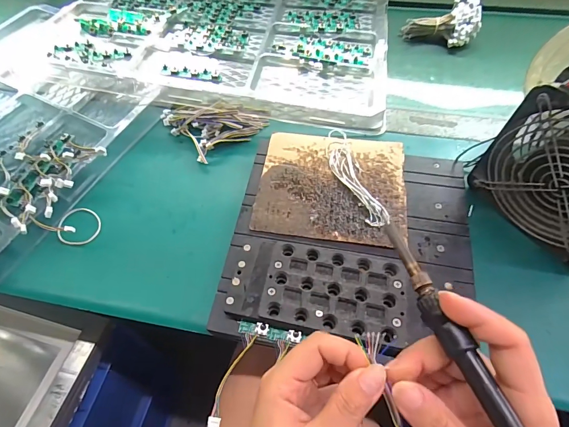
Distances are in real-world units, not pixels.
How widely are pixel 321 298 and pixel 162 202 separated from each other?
0.774ft

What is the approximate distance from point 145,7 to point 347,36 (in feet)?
1.226

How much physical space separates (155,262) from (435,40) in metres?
0.588

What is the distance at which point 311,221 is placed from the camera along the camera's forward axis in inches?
15.32

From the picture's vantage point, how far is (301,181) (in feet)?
1.371

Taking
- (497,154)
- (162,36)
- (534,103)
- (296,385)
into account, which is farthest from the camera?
(162,36)

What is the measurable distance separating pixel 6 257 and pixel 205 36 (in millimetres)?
442

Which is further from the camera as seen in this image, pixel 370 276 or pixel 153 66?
pixel 153 66

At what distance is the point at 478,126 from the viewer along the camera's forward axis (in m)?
0.488

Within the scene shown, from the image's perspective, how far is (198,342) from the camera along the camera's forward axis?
85.9cm

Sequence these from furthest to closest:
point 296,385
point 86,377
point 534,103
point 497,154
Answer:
point 86,377 > point 497,154 > point 534,103 > point 296,385

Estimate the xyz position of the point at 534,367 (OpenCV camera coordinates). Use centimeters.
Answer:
(13.6, 8.5, 19.9)

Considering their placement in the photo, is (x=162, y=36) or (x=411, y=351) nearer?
(x=411, y=351)

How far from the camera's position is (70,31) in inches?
22.01

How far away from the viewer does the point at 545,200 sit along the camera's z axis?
363 millimetres

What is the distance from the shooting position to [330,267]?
350mm

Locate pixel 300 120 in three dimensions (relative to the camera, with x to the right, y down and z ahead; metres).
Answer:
(0.022, -0.134, 0.501)

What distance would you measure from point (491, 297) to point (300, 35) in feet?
1.583

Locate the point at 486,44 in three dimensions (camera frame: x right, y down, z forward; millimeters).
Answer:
(327, -276, 585)

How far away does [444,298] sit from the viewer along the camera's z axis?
0.703 ft

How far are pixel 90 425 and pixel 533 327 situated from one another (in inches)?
24.69

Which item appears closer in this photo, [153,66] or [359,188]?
[359,188]

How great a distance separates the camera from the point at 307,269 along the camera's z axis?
34.9 centimetres
